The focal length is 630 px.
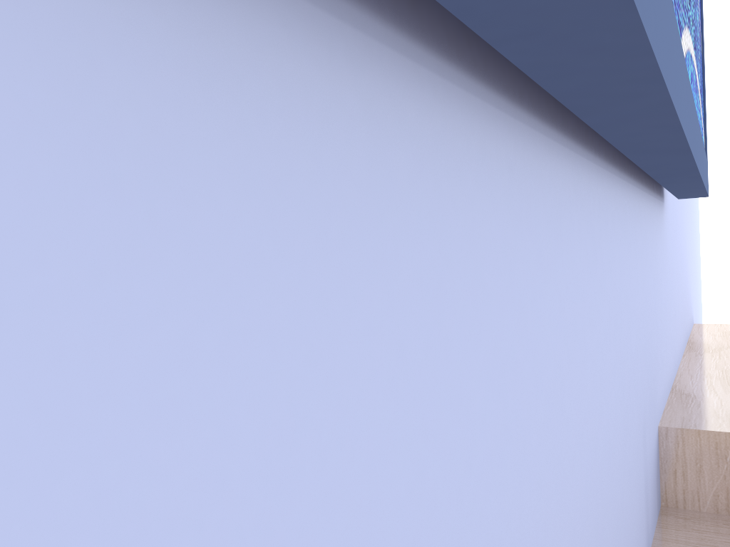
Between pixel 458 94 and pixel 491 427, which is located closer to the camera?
pixel 458 94

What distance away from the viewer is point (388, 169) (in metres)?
0.20

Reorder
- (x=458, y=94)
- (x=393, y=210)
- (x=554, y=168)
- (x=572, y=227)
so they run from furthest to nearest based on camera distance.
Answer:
(x=572, y=227) → (x=554, y=168) → (x=458, y=94) → (x=393, y=210)

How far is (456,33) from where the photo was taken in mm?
260

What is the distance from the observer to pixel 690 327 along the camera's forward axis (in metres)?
1.87

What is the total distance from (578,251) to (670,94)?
17cm

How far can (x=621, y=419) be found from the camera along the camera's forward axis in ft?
2.08

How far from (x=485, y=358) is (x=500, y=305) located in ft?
0.11

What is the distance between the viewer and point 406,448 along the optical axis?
0.21 m

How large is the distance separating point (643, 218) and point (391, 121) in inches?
29.1

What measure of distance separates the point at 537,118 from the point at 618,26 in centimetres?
16

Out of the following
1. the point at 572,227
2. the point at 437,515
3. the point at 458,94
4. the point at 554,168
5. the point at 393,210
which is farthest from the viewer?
the point at 572,227

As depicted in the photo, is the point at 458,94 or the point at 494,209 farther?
the point at 494,209

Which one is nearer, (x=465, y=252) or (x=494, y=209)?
(x=465, y=252)

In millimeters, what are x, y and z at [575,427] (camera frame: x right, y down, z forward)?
(148, 108, 443)

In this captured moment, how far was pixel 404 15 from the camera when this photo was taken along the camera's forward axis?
0.72 feet

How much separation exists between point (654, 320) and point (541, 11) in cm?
85

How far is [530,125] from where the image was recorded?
14.0 inches

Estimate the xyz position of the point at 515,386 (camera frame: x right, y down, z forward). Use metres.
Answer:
(0.08, 0.06, 0.32)

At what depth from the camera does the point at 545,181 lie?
39 centimetres

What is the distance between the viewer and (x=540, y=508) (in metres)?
0.35

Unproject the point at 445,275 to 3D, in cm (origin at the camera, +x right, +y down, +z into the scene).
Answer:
(3, 0, 24)

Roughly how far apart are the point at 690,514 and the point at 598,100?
83 centimetres
